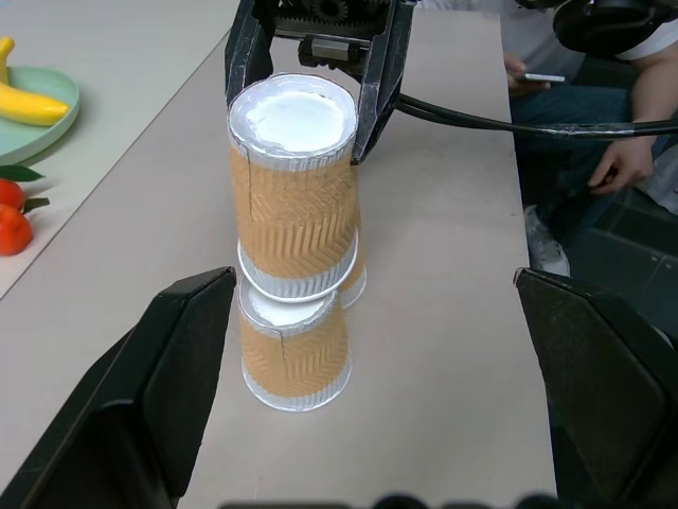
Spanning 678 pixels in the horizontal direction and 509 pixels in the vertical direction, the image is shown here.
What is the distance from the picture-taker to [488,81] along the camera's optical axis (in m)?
0.510

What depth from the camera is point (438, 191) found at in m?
0.382

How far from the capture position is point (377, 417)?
25.2 centimetres

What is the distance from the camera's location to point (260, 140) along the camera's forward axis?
15.3cm

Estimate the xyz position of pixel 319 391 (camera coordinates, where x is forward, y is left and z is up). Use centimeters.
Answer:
(24.6, 1.1, -8.0)

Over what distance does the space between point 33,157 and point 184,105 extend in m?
0.162

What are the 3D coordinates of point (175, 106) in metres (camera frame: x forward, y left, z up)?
(0.478, 0.187, 0.172)

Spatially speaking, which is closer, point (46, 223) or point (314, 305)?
point (314, 305)

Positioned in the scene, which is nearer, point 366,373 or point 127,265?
point 366,373

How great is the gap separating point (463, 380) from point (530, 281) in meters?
0.189

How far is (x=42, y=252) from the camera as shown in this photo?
33.9 cm

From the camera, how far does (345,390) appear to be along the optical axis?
0.263 meters

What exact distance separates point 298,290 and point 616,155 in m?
0.837

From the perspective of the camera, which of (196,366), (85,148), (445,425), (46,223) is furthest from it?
(85,148)

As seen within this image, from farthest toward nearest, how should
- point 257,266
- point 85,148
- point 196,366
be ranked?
point 85,148, point 257,266, point 196,366

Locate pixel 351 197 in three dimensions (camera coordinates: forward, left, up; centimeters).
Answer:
(17.7, -0.5, 2.5)

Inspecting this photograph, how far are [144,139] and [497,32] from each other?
519 millimetres

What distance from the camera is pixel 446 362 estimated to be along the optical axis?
274 millimetres

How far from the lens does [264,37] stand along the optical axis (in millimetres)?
191

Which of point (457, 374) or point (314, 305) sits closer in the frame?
point (314, 305)

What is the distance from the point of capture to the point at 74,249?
34.1 centimetres

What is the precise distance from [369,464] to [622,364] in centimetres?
19.9

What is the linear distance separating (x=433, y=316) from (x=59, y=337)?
26.3 centimetres
